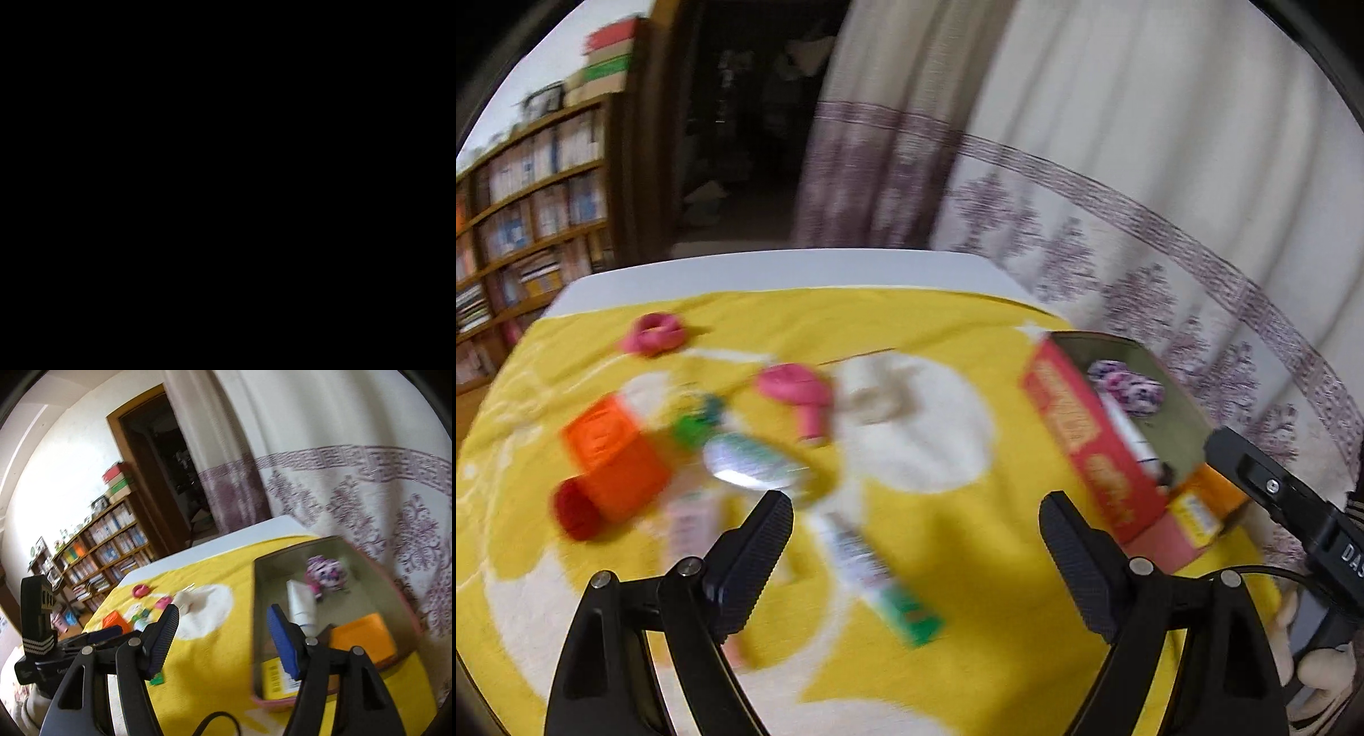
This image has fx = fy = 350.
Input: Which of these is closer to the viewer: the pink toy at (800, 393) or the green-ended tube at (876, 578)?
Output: the green-ended tube
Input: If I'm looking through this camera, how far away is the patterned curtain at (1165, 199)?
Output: approx. 32.7 cm
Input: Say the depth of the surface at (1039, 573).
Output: approx. 19.4 cm
